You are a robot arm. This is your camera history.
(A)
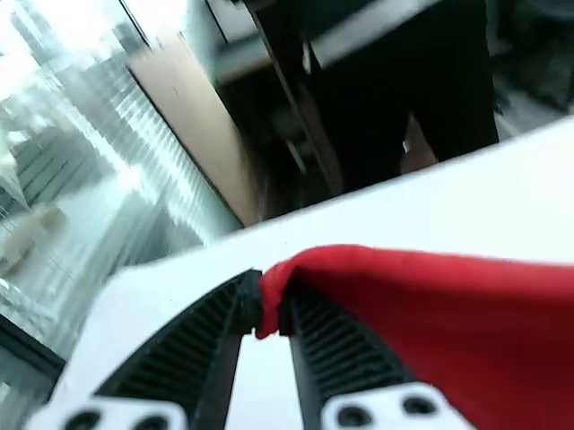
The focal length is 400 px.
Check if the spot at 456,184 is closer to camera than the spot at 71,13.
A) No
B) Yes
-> B) Yes
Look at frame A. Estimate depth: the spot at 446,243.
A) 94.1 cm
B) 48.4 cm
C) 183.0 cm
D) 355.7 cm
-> B) 48.4 cm
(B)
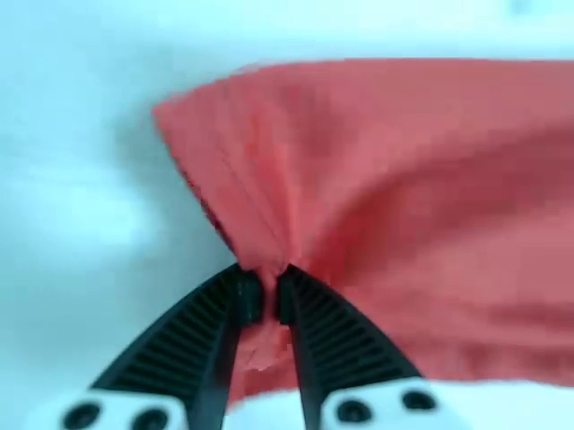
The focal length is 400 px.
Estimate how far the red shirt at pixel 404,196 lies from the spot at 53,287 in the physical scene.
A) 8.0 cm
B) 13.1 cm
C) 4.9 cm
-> B) 13.1 cm
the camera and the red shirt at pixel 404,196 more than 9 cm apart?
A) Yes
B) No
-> A) Yes
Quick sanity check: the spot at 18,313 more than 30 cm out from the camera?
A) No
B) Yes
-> A) No
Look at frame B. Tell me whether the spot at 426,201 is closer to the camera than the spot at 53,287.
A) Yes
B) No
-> A) Yes
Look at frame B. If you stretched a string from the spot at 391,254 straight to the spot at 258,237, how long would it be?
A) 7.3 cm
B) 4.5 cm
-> B) 4.5 cm
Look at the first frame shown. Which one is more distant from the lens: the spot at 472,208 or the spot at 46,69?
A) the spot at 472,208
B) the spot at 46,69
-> B) the spot at 46,69
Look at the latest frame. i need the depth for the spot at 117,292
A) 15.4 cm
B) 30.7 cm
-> A) 15.4 cm
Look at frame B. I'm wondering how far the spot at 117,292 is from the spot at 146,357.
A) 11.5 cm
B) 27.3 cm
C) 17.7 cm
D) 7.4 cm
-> D) 7.4 cm
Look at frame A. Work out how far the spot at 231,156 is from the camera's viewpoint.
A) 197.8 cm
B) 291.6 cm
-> A) 197.8 cm
